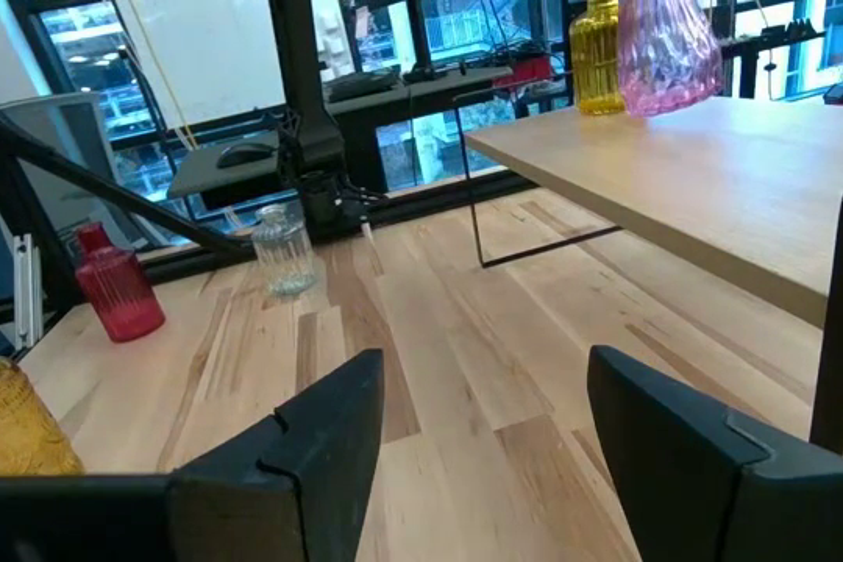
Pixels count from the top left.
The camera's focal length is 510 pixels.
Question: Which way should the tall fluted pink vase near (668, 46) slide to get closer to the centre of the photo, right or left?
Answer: left

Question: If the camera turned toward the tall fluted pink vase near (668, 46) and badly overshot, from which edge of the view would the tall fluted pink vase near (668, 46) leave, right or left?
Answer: left

